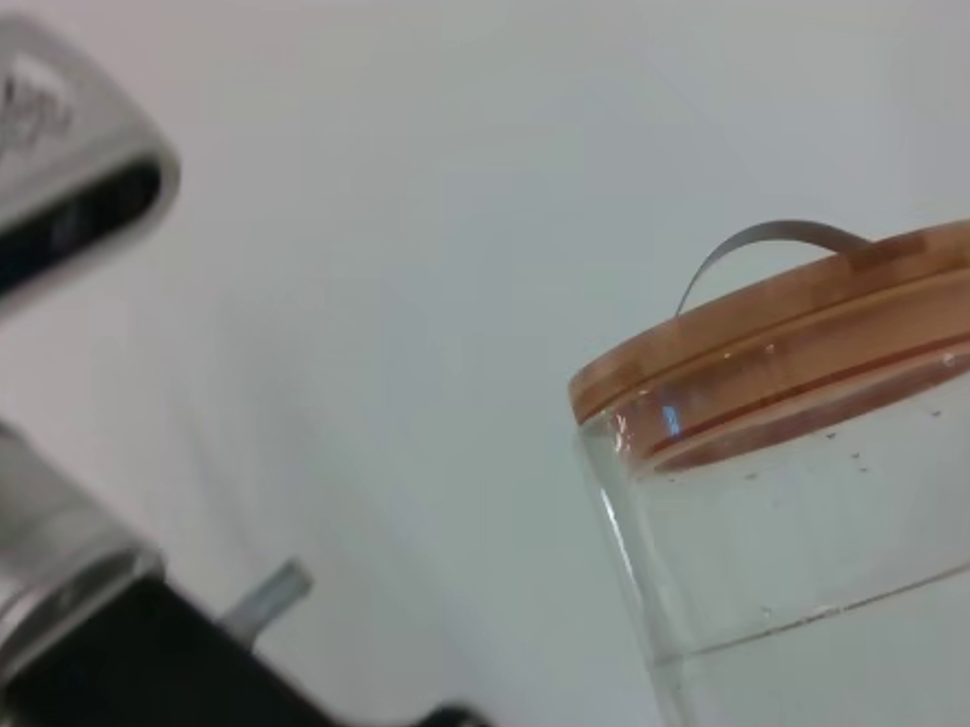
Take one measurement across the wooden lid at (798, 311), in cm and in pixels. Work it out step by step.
Real size: about 3.1 cm
Edge pixels: (784, 272), (824, 382)
Size in the image = sqrt((824 - 784)^2 + (382 - 272)^2) = 117 px
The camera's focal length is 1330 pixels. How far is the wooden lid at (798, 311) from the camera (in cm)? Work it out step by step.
Distance from the camera = focal length * real size / size in the image = 1330 * 3.1 / 117 = 35.2 cm
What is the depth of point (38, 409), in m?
1.275
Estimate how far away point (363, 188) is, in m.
0.852
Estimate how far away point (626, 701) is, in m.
0.782
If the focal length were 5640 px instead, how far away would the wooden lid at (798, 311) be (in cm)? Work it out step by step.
Distance from the camera = focal length * real size / size in the image = 5640 * 3.1 / 117 = 149.4 cm
